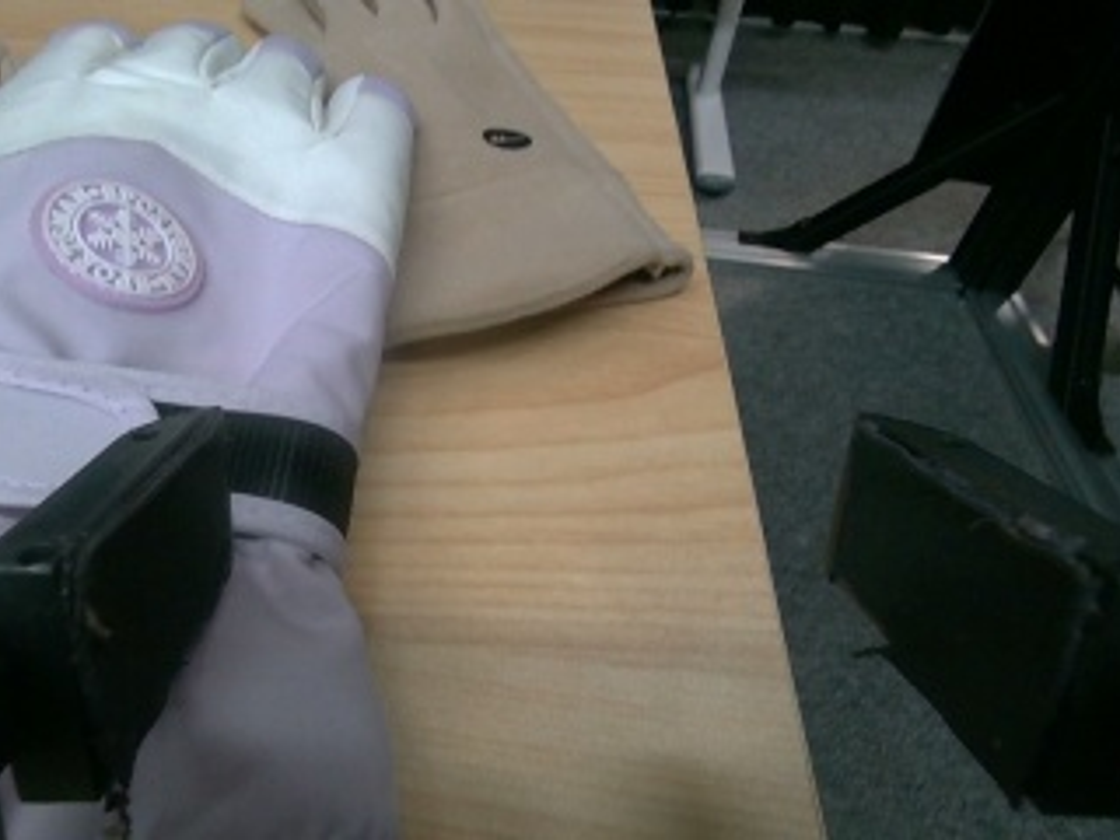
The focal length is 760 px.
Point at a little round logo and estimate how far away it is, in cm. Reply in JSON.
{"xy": [117, 250], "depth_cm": 13.8}
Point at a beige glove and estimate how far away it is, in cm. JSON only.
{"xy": [533, 236], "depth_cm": 19.1}
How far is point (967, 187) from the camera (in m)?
1.358
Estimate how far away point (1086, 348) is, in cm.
95.3
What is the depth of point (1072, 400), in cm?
97.7
